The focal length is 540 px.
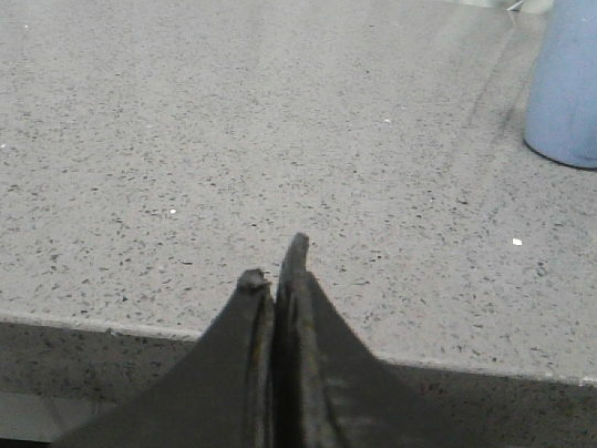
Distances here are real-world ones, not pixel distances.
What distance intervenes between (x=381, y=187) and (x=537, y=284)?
88 mm

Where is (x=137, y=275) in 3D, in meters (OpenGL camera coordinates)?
(-0.061, -0.019, -0.207)

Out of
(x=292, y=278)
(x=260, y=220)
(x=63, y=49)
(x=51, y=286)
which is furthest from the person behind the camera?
(x=63, y=49)

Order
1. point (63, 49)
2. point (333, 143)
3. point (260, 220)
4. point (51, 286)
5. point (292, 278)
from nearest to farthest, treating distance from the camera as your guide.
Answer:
1. point (292, 278)
2. point (51, 286)
3. point (260, 220)
4. point (333, 143)
5. point (63, 49)

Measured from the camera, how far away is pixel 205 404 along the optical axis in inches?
2.71

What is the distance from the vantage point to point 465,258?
246mm

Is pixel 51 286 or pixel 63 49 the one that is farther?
pixel 63 49

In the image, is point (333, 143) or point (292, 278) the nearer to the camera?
point (292, 278)

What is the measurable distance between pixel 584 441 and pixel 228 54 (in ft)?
1.150

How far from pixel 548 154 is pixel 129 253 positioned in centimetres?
26.4

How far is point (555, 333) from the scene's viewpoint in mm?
215

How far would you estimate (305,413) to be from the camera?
0.074m

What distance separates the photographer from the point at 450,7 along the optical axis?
2.339 ft

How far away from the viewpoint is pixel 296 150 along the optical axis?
31.0cm

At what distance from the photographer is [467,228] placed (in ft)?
0.875

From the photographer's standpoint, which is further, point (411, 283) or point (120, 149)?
point (120, 149)

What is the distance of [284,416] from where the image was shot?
93 millimetres

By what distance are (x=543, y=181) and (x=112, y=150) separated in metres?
0.243

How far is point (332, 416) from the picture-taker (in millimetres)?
68

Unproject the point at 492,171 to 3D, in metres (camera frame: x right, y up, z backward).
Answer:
(0.114, 0.031, -0.322)

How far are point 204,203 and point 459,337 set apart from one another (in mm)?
124

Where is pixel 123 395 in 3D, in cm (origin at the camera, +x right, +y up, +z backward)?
(-6.2, -6.0, -19.6)

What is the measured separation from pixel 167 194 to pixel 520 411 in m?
0.169
